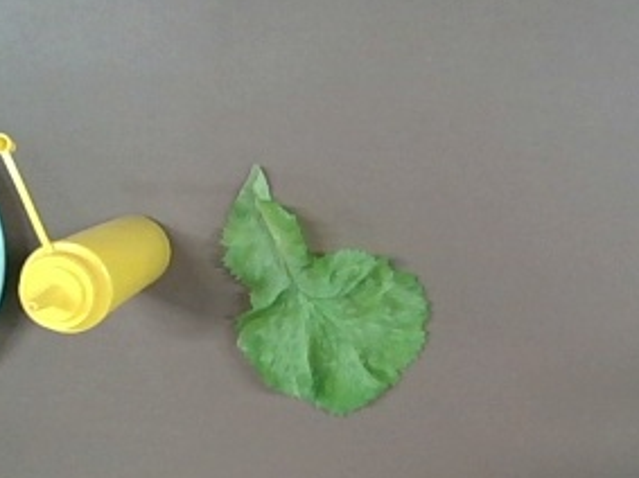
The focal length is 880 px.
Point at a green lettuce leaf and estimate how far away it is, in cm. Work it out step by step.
Pixel: (330, 328)
Endpoints: (224, 249), (400, 371)
Span in the image = sqrt((400 - 224)^2 + (371 - 249)^2) = 214 px
True span: about 14.2 cm
Depth = focal length * true span / span in the image = 880 * 14.2 / 214 = 58.4 cm
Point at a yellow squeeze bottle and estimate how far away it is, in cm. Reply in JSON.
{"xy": [75, 278], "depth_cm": 43.1}
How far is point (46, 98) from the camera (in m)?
0.559
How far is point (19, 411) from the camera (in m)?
0.603
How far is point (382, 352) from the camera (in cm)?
58.3
